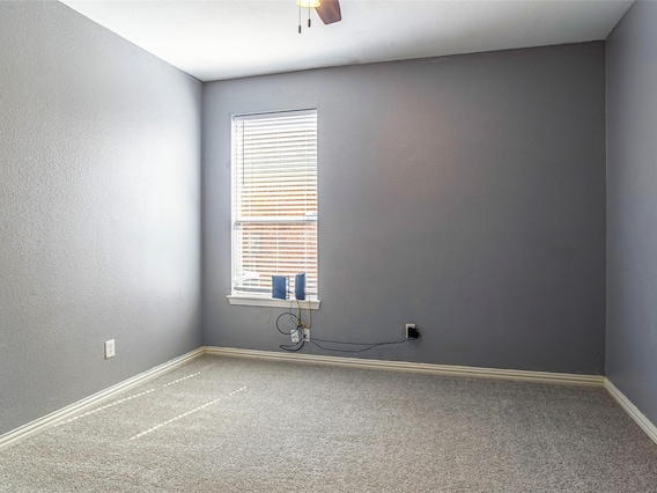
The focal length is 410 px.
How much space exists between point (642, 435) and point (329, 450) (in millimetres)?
1738

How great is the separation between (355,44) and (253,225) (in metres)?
1.77

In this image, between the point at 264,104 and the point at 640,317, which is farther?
the point at 264,104

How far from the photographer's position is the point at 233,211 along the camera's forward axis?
3882mm

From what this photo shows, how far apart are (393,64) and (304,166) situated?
113cm

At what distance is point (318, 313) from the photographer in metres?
3.64

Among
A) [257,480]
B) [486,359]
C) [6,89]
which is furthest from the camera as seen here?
[486,359]

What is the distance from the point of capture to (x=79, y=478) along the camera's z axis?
196cm

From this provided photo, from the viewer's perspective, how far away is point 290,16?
2736 mm

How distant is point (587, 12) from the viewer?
2.60 meters

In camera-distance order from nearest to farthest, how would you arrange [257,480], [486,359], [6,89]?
[257,480] < [6,89] < [486,359]

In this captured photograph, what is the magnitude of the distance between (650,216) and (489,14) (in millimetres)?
1601

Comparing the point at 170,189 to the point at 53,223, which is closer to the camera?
the point at 53,223

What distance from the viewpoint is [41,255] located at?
2472 mm

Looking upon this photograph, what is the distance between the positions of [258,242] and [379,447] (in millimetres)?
2205

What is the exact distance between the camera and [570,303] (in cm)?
305

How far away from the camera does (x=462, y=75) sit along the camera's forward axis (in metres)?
3.26

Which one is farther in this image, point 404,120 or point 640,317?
point 404,120

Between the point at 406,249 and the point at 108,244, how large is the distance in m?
2.23

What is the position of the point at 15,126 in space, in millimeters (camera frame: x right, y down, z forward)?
(-1715, -658, 2328)

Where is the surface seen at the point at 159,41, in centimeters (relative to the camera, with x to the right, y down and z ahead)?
(-125, -152, 310)

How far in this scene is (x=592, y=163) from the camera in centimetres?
299

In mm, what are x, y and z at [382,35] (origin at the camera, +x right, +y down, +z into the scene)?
(393, -1531, 2982)
